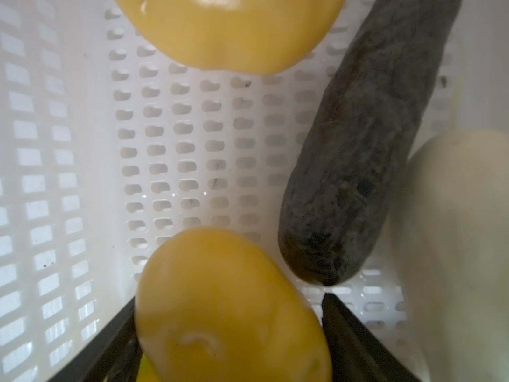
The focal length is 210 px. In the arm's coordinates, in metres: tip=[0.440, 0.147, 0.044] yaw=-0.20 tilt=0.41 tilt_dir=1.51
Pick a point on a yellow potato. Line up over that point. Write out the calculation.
Yellow potato: at (229, 327)
Going straight down, the gripper lands at: (232, 307)
Error right in the picture ≈ 0.001 m
Error up in the picture ≈ 0.011 m (as if seen from straight overhead; perspective puts the point's pixel below the landing spot)
Picture right, in the arm's axes = (cos(yaw), sin(yaw)) = (cos(-0.20), sin(-0.20)) = (0.980, -0.199)
Picture up, in the arm's axes = (-sin(yaw), cos(yaw)) = (0.199, 0.980)
Move = error right × picture right + error up × picture up = 0.001 × (0.980, -0.199) + 0.011 × (0.199, 0.980) = (0.003, 0.011) m
New position = tip + move = (0.440, 0.147) + (0.003, 0.011) = (0.443, 0.158) m
Distance to move = √(0.003² + 0.011²) = 0.011 m
Already lined up (within 0.02 m)? 0.011 < 0.02, so yes
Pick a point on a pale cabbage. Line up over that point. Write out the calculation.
Pale cabbage: at (466, 247)
Going straight down, the gripper lands at: (232, 307)
Error right in the picture ≈ 0.078 m
Error up in the picture ≈ 0.032 m
Picture right, in the arm's axes = (cos(yaw), sin(yaw)) = (cos(-0.20), sin(-0.20)) = (0.980, -0.199)
Picture up, in the arm's axes = (-sin(yaw), cos(yaw)) = (0.199, 0.980)
Move = error right × picture right + error up × picture up = 0.078 × (0.980, -0.199) + 0.032 × (0.199, 0.980) = (0.083, 0.016) m
New position = tip + move = (0.440, 0.147) + (0.083, 0.016) = (0.523, 0.163) m
Distance to move = √(0.083² + 0.016²) = 0.085 m
Already lined up (within 0.02 m)? 0.085 ≥ 0.02, so no
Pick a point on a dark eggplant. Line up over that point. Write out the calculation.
Dark eggplant: at (361, 148)
Going straight down, the gripper lands at: (232, 307)
Error right in the picture ≈ 0.045 m
Error up in the picture ≈ 0.063 m
Picture right, in the arm's axes = (cos(yaw), sin(yaw)) = (cos(-0.20), sin(-0.20)) = (0.980, -0.199)
Picture up, in the arm's axes = (-sin(yaw), cos(yaw)) = (0.199, 0.980)
Move = error right × picture right + error up × picture up = 0.045 × (0.980, -0.199) + 0.063 × (0.199, 0.980) = (0.057, 0.053) m
New position = tip + move = (0.440, 0.147) + (0.057, 0.053) = (0.497, 0.200) m
Distance to move = √(0.057² + 0.053²) = 0.078 m
Already lined up (within 0.02 m)? 0.078 ≥ 0.02, so no
